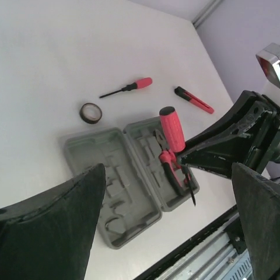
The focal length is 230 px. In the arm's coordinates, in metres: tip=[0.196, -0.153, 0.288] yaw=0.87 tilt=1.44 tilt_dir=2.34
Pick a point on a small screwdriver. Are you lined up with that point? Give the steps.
Small screwdriver: pixel (126, 88)
Where the gripper would land if lowered vertically: (56, 228)
Error right in the image ≈ 0.079 m
Error up in the image ≈ 0.319 m
Image right, in the arm's axes = (cos(yaw), sin(yaw)) = (cos(0.87), sin(0.87)) = (0.645, 0.764)
Image up, in the arm's axes = (-sin(yaw), cos(yaw)) = (-0.764, 0.645)
Move = error right × image right + error up × image up = 0.079 × (0.645, 0.764) + 0.319 × (-0.764, 0.645) = (-0.193, 0.266) m
Goal = tip + move = (0.196, -0.153) + (-0.193, 0.266) = (0.003, 0.113) m
Distance to move = √((-0.193)² + 0.266²) = 0.329 m
Lined up (within 0.02 m)? 0.329 ≥ 0.02, so no
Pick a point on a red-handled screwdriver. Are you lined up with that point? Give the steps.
Red-handled screwdriver: pixel (172, 127)
Where the gripper would land if lowered vertically: (56, 228)
Error right in the image ≈ 0.050 m
Error up in the image ≈ 0.082 m
Image right, in the arm's axes = (cos(yaw), sin(yaw)) = (cos(0.87), sin(0.87)) = (0.645, 0.764)
Image up, in the arm's axes = (-sin(yaw), cos(yaw)) = (-0.764, 0.645)
Move = error right × image right + error up × image up = 0.050 × (0.645, 0.764) + 0.082 × (-0.764, 0.645) = (-0.030, 0.091) m
Goal = tip + move = (0.196, -0.153) + (-0.030, 0.091) = (0.166, -0.062) m
Distance to move = √((-0.030)² + 0.091²) = 0.096 m
Lined up (within 0.02 m)? 0.096 ≥ 0.02, so no
